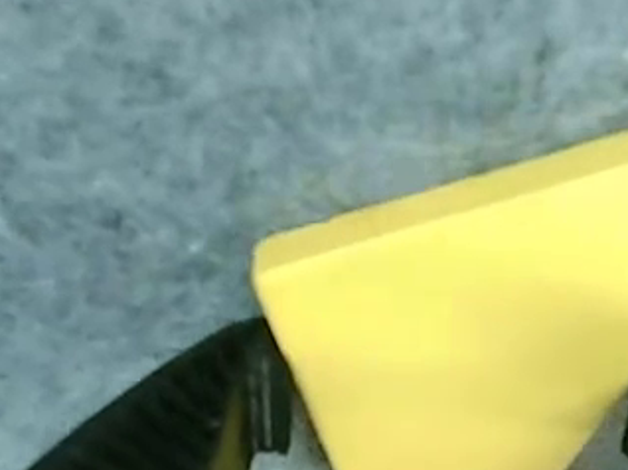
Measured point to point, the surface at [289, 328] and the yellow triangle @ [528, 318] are 2.7 centimetres apart.
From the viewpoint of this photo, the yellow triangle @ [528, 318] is 10.2 centimetres away.
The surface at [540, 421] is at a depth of 11.1 centimetres.
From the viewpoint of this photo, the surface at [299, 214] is 10.4 centimetres away.
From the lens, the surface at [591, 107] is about 9.5 centimetres away.
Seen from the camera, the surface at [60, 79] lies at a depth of 9.7 centimetres.
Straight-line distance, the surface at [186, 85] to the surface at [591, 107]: 4.4 centimetres.
